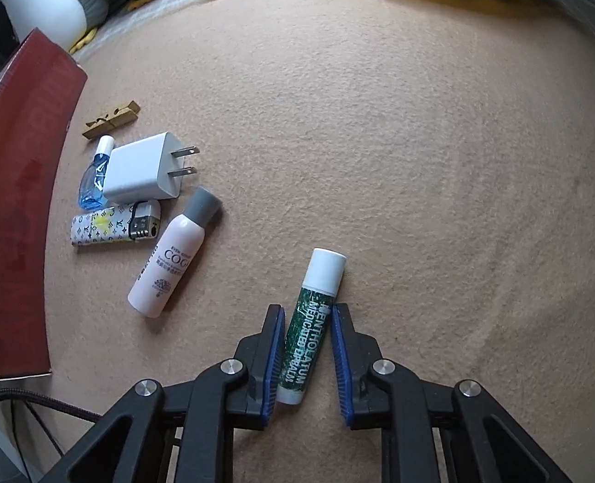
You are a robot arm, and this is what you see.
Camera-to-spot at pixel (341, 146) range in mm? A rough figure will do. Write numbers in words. one hundred forty-three millimetres
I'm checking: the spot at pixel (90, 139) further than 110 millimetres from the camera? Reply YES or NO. YES
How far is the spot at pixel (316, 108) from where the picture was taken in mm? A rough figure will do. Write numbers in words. one hundred fifty-one millimetres
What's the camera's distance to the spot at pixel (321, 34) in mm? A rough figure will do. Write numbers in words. one hundred sixty-five millimetres
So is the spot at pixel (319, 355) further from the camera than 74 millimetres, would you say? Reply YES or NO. YES
